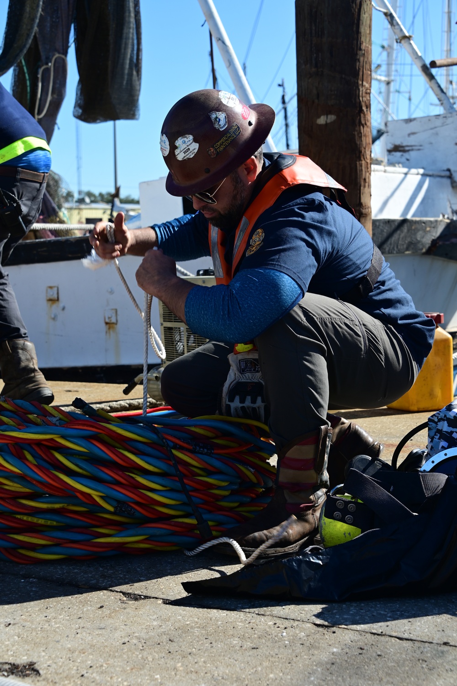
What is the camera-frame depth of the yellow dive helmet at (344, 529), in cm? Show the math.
Edges: (331, 491), (331, 546)
Actual span across the view ~ 14.0 cm
Span in the image = 546 - 491 = 55 px
Focal length ~ 680 px
Depth = focal length * actual span / span in the image = 680 * 14.0 / 55 = 173.1 cm
